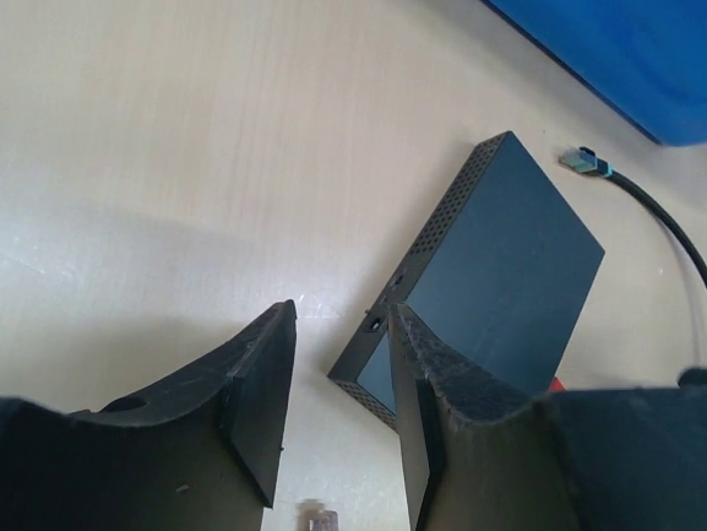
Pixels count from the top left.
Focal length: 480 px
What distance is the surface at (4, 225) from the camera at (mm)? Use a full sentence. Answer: The z-distance from the camera to the surface at (4, 225) is 157 millimeters.
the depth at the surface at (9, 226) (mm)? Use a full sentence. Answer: In this image, the depth of the surface at (9, 226) is roughly 158 millimeters.
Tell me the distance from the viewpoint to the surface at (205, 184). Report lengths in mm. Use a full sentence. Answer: From the lens, the surface at (205, 184) is about 192 millimeters away.
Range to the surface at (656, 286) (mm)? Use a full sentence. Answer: The surface at (656, 286) is at a depth of 346 millimeters.
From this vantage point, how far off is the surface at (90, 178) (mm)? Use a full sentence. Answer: In camera coordinates, the surface at (90, 178) has a depth of 171 millimeters.
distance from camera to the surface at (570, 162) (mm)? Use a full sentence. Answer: The distance between the lens and the surface at (570, 162) is 308 millimeters.
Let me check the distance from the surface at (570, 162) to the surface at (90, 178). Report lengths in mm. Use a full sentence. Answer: Between the surface at (570, 162) and the surface at (90, 178), the distance is 275 millimeters.
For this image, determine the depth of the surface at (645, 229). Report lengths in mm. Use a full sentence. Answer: The surface at (645, 229) has a depth from the camera of 347 millimeters.
